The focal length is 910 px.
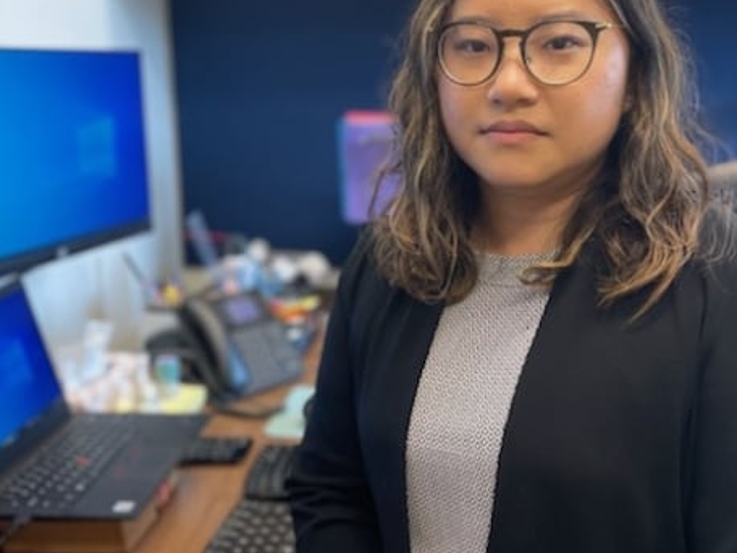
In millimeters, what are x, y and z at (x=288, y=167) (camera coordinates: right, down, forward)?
(-219, -298, 2474)

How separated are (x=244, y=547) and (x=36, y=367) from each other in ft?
1.49

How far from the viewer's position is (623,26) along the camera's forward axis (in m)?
0.91

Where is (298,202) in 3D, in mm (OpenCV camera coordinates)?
(-194, -202, 2495)

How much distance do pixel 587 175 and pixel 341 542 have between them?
1.67ft

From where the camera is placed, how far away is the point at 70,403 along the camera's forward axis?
1.54 m

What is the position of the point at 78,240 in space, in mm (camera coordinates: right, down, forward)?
(-503, -63, 1564)

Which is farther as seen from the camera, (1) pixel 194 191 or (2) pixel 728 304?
(1) pixel 194 191

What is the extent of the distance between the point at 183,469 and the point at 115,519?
32 centimetres

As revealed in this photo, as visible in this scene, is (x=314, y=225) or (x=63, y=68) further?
(x=314, y=225)

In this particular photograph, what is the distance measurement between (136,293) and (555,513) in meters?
1.50

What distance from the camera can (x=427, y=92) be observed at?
3.42ft

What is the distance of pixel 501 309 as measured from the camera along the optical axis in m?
0.99

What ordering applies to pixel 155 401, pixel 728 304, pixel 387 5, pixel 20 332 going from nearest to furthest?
pixel 728 304, pixel 20 332, pixel 155 401, pixel 387 5

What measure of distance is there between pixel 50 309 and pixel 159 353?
0.79ft

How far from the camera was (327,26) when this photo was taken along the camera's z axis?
7.78 ft

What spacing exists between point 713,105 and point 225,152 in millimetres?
1271

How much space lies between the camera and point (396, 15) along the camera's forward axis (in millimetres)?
2344

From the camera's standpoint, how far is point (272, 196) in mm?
2502

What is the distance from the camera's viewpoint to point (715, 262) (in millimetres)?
879

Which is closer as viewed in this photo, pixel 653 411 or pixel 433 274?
pixel 653 411

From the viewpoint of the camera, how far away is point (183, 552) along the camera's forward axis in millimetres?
1213

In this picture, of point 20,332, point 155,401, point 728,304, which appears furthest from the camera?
point 155,401
